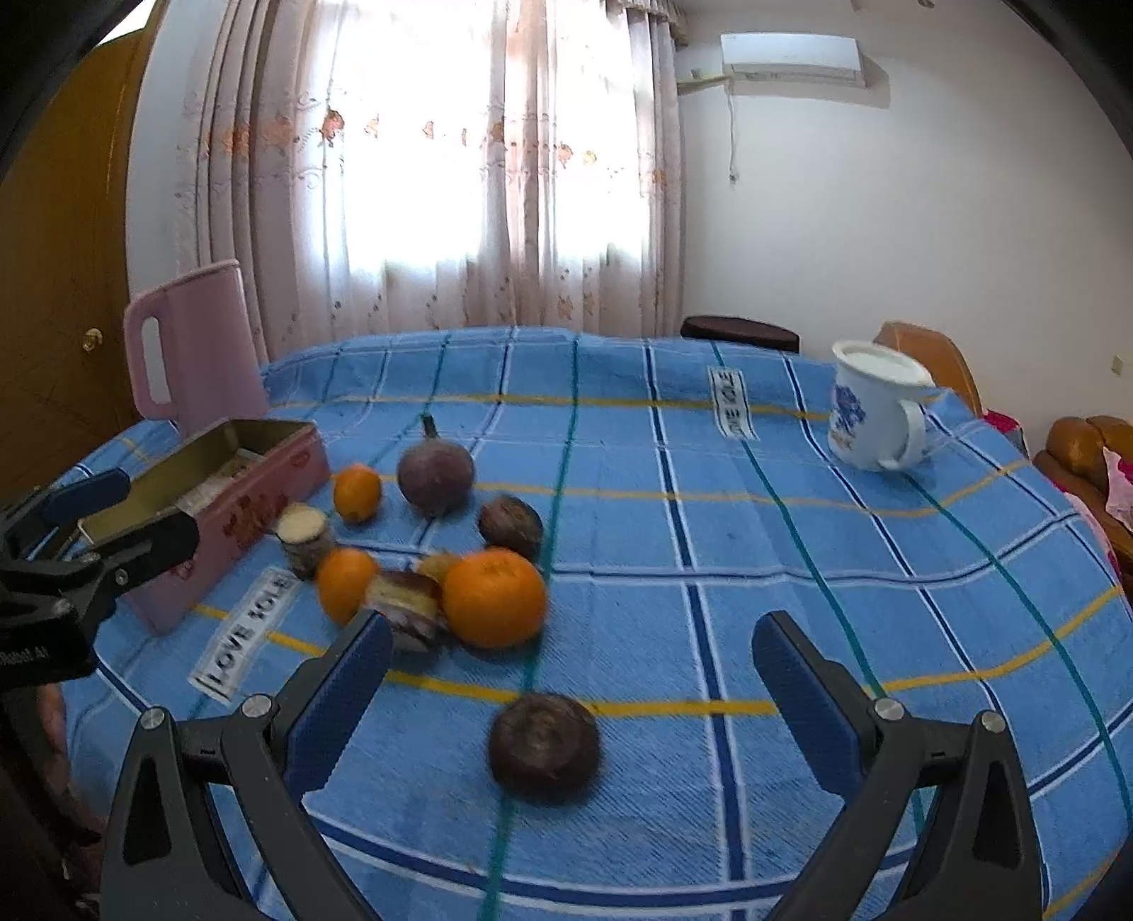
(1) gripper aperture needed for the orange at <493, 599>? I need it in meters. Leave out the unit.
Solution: 0.044
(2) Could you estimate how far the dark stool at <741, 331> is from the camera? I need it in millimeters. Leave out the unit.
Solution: 1861
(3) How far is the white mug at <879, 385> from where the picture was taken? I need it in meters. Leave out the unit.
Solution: 0.281
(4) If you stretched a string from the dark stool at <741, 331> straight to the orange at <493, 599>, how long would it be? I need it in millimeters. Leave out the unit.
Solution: 2047
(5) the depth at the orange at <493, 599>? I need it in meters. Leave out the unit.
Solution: 0.169
